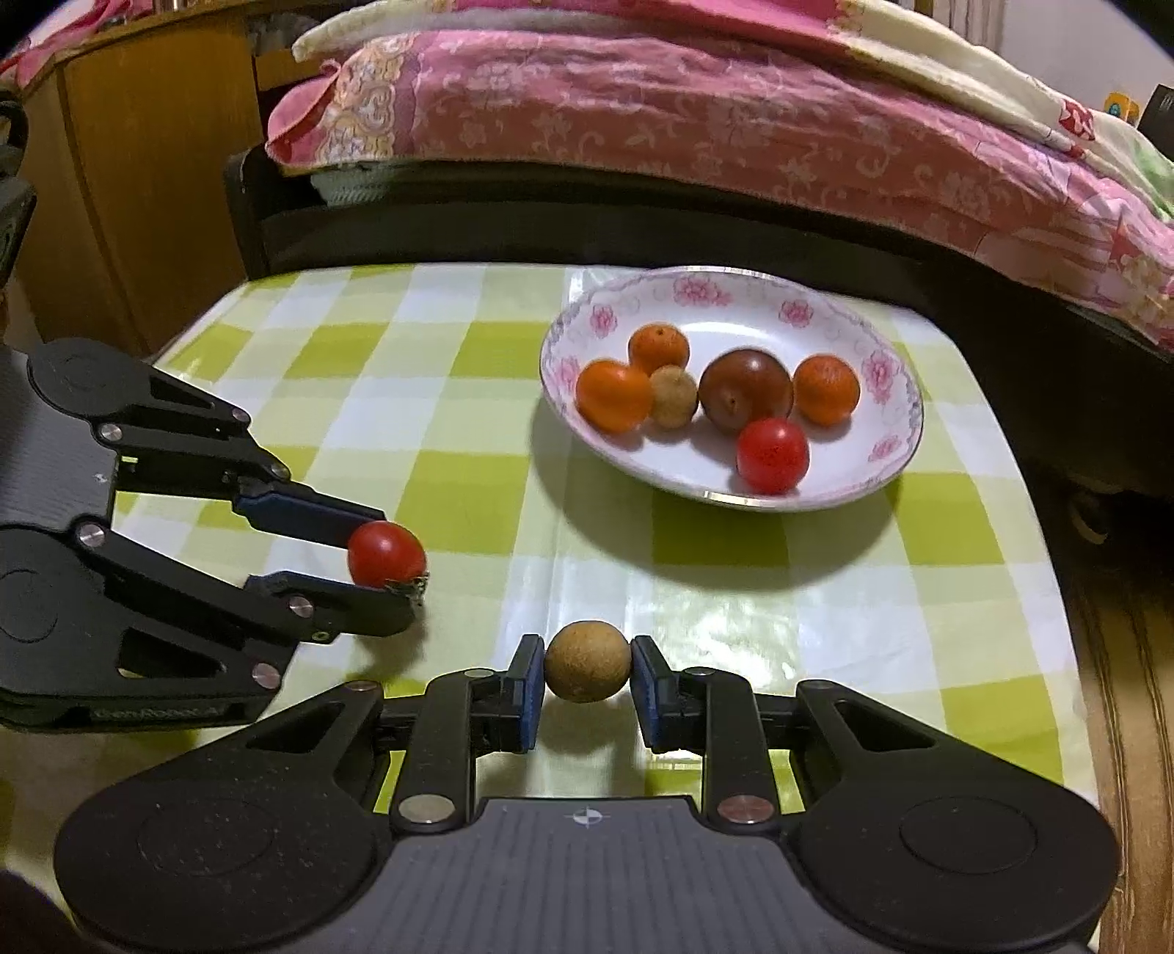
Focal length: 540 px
Input: If the dark red round fruit at x=772, y=445 stays put, which way does the small tan round fruit at x=588, y=657 go to reach it, right or left?
Output: right
Input: Hey, the place where the orange at x=613, y=395 is: how would the dark red round fruit at x=772, y=445 have to move to get there, in the camera's left/right, up/down and forward/back? Use centimetres. Use signs: + is right and up and forward.
Output: [-6.1, 2.2, 1.9]
Input: Does the orange at x=613, y=395 measure less than 5 centimetres in width?
Output: yes
Input: Which is it for the small tan round fruit at x=588, y=657 to reach the orange at x=613, y=395: farther from the camera, or closer to it?
Output: farther
Input: In comparison to the dark red round fruit at x=772, y=445, how is the white floral plate at x=723, y=310 placed relative to the camera: farther or closer?
Output: farther
